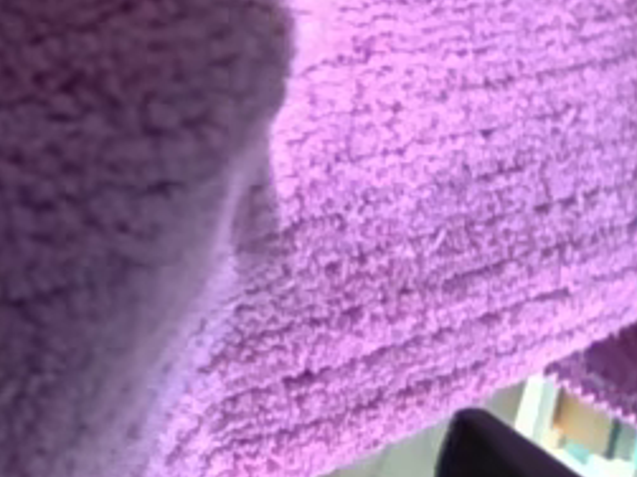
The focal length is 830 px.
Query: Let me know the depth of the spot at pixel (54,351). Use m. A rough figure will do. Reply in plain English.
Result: From the lens, the spot at pixel (54,351) is about 0.08m away.
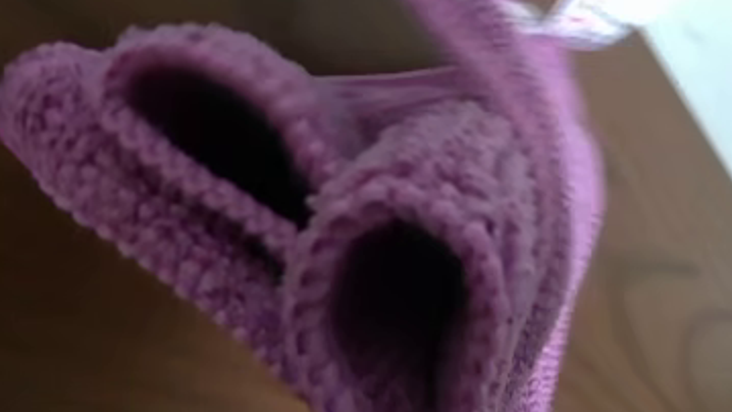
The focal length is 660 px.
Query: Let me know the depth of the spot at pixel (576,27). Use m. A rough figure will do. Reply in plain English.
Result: From the lens, the spot at pixel (576,27) is about 0.24m away.
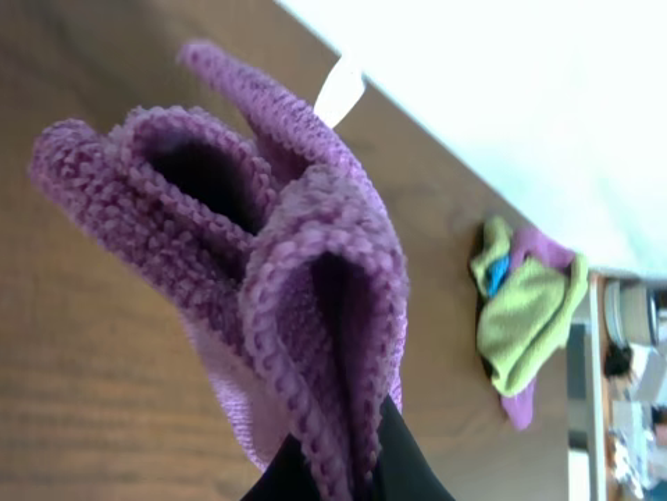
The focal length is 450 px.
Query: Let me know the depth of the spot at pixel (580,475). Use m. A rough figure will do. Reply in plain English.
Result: From the lens, the spot at pixel (580,475) is about 1.07m away.
